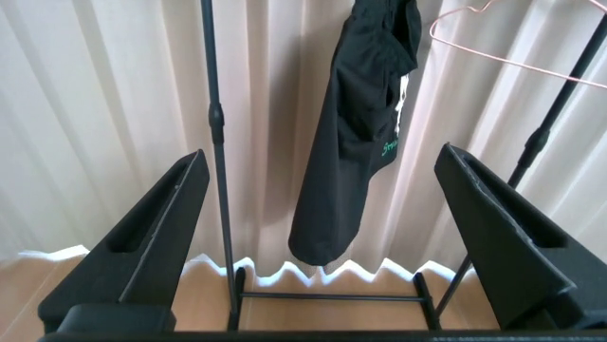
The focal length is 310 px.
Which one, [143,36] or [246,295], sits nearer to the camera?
[143,36]

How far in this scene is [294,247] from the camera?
25.31 inches

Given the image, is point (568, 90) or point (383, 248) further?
point (383, 248)

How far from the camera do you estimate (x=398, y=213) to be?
1228 mm

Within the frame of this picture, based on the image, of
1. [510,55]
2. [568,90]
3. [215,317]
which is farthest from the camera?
[215,317]

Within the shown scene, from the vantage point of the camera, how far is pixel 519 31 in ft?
2.492

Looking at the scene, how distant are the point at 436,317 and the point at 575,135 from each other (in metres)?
0.790

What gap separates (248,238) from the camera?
124.4 centimetres

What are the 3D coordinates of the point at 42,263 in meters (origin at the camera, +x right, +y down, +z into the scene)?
(-1.119, 0.406, 1.331)

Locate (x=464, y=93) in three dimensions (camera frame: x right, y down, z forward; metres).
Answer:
(0.478, -0.223, 0.899)

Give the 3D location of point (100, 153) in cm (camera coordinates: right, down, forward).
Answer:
(-67.8, -5.7, 104.4)

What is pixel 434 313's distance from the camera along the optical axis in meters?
1.185

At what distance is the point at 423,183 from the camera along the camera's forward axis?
112.7cm

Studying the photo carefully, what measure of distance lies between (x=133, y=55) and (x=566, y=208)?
155.9 cm

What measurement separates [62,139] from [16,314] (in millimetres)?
704

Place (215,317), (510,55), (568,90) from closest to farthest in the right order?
(568,90)
(510,55)
(215,317)

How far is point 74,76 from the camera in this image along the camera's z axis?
885 millimetres

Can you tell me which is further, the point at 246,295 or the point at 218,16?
the point at 246,295

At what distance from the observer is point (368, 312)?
1.242m

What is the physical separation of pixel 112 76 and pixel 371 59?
0.727m

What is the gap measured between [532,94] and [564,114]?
0.118m

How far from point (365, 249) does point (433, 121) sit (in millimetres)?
602

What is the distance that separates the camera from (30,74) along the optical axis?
89.1 cm
